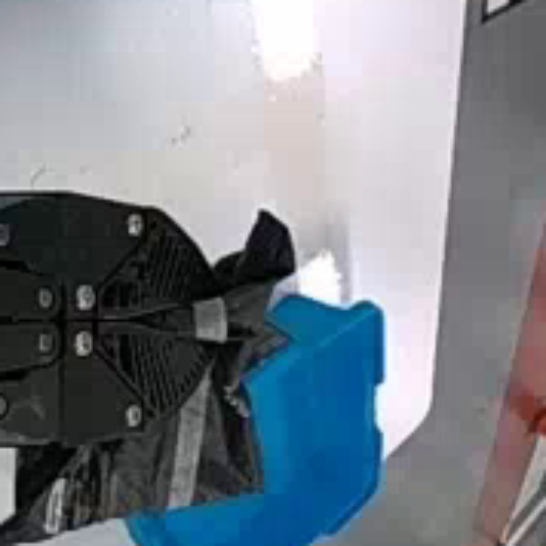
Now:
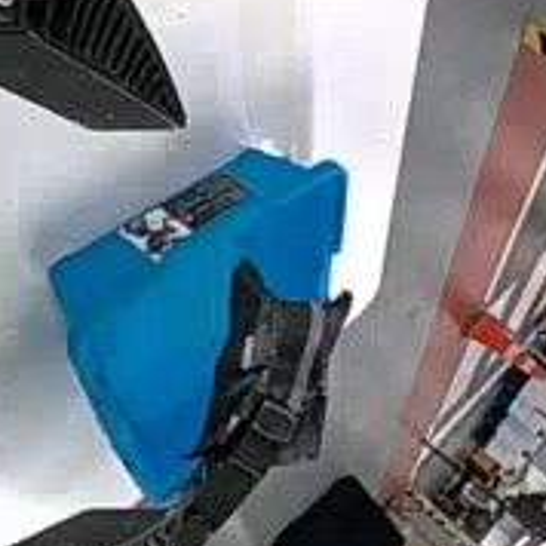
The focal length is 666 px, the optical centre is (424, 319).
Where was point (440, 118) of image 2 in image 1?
[490, 222]
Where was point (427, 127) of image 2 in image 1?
[479, 231]
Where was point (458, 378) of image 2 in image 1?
[530, 476]
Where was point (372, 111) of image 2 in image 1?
[408, 245]
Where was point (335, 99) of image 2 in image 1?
[371, 239]
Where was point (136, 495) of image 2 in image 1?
out of view
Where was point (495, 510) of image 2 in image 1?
out of view
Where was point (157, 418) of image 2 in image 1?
out of view
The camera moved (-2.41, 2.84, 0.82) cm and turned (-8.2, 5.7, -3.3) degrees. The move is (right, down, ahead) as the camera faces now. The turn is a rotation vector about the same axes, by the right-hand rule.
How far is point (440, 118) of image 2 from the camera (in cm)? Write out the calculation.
Same point in image 1: (490, 222)
Lens distortion: small
Corrected for the turn = (490, 222) rotated by (8.2, -5.7, 3.3) degrees = (433, 125)
Disparity in x = 433 - 440 = -7 px, too small to triangulate
Depth: about 262.7 cm
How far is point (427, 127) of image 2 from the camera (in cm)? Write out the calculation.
Same point in image 1: (479, 231)
Lens distortion: small
Corrected for the turn = (479, 231) rotated by (8.2, -5.7, 3.3) degrees = (421, 133)
Disparity in x = 421 - 427 = -6 px, too small to triangulate
Depth: about 259.9 cm
